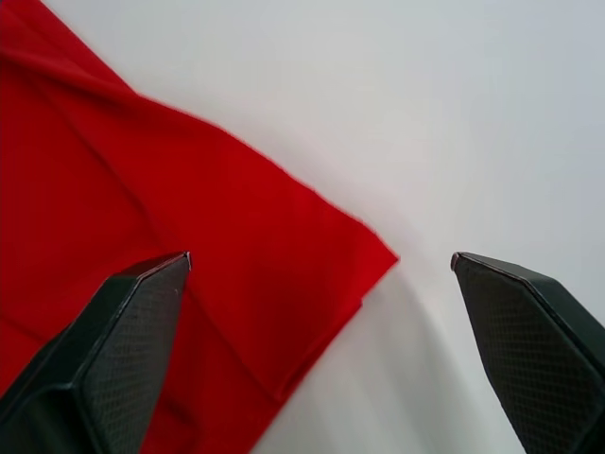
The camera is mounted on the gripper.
* **spatial distance the point at (507, 323) to the point at (468, 258) (cm):** 2.2
* **depth reading for the point at (468, 258) (cm):** 9.5
* **the point at (126, 407) or the point at (216, 166) in front:** point at (126, 407)
* **the point at (527, 344) camera depth (cm):** 6.9
* **the point at (106, 336) camera distance (cm):** 6.0
* **the point at (507, 323) depth estimate (cm):** 7.6
* **the point at (144, 401) depth (cm):** 7.0
